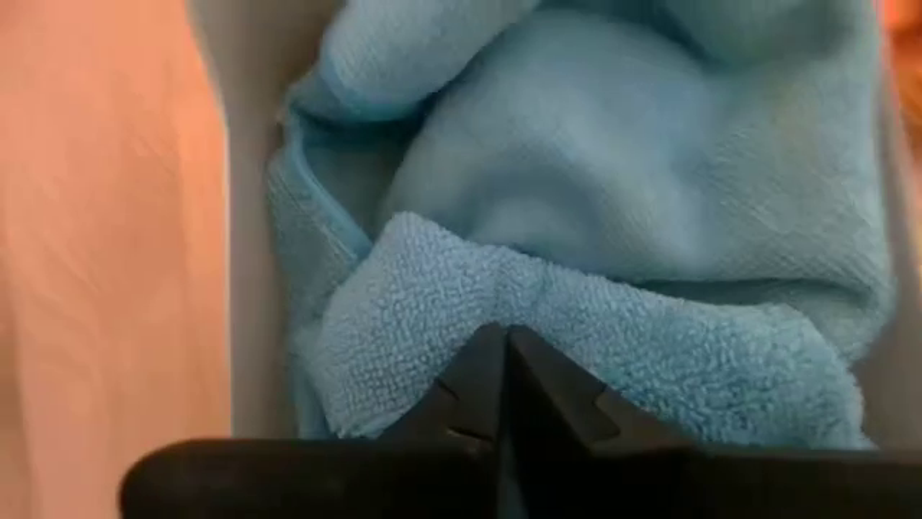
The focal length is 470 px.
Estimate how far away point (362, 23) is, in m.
0.106
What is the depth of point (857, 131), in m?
0.109
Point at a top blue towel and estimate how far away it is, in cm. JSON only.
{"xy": [476, 294], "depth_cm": 10.5}
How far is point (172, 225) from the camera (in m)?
0.138
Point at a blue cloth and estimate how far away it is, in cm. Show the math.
Position in the image: (605, 216)
Opposite edges: (272, 224), (885, 224)
Apparent span = 885 − 272 = 613 px
Actual span ≈ 15.1 cm
Depth = focal length × actual span / apparent span = 470 × 15.1 / 613 = 11.6 cm
